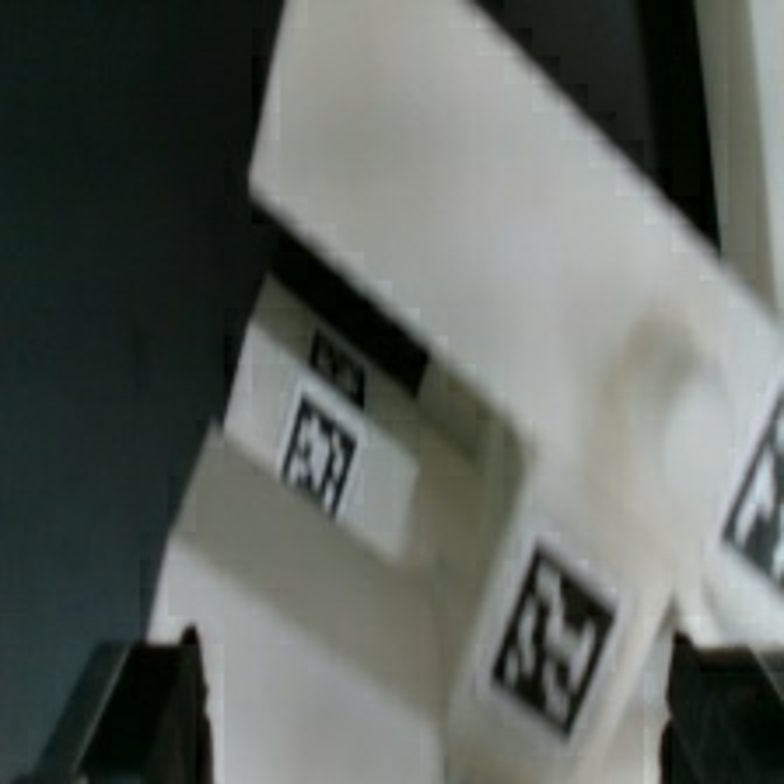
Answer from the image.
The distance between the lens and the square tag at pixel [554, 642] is 11.3 cm.
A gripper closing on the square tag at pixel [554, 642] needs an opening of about 1.9 cm.
